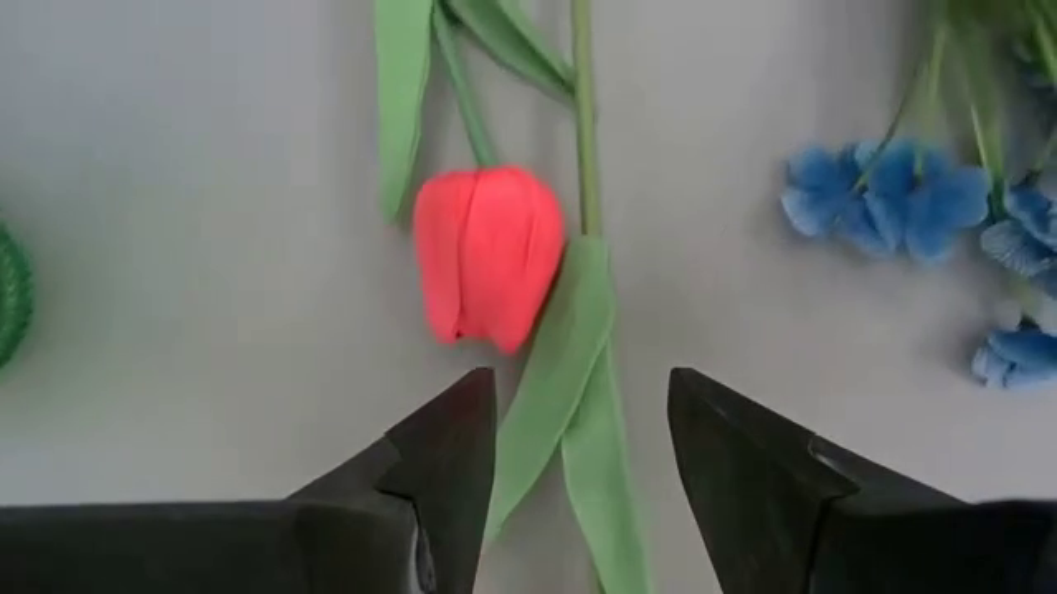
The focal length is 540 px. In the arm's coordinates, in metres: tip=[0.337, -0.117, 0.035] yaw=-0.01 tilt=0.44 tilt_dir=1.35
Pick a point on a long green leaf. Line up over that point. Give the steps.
Long green leaf: at (562, 372)
Spot straight below the gripper: (563, 385)
Error right in the picture ≈ 0.000 m
Error up in the picture ≈ 0.003 m
Picture right, in the arm's axes = (cos(yaw), sin(yaw)) = (cos(-0.01), sin(-0.01)) = (1.000, -0.010)
Picture up, in the arm's axes = (-sin(yaw), cos(yaw)) = (0.010, 1.000)
Move = error right × picture right + error up × picture up = 0.000 × (1.000, -0.010) + 0.003 × (0.010, 1.000) = (0.000, 0.003) m
Target = tip + move = (0.337, -0.117) + (0.000, 0.003) = (0.337, -0.114) m
Length of the move = √(0.000² + 0.003²) = 0.003 m
Lined up before moving (within 0.02 m)? 0.003 < 0.02, so yes
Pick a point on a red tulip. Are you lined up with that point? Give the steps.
Red tulip: at (488, 256)
Spot straight below the gripper: (563, 385)
Error right in the picture ≈ -0.019 m
Error up in the picture ≈ 0.030 m
Picture right, in the arm's axes = (cos(yaw), sin(yaw)) = (cos(-0.01), sin(-0.01)) = (1.000, -0.010)
Picture up, in the arm's axes = (-sin(yaw), cos(yaw)) = (0.010, 1.000)
Move = error right × picture right + error up × picture up = -0.019 × (1.000, -0.010) + 0.030 × (0.010, 1.000) = (-0.019, 0.030) m
Target = tip + move = (0.337, -0.117) + (-0.019, 0.030) = (0.318, -0.087) m
Length of the move = √((-0.019)² + 0.030²) = 0.036 m
Lined up (within 0.02 m)? 0.036 ≥ 0.02, so no
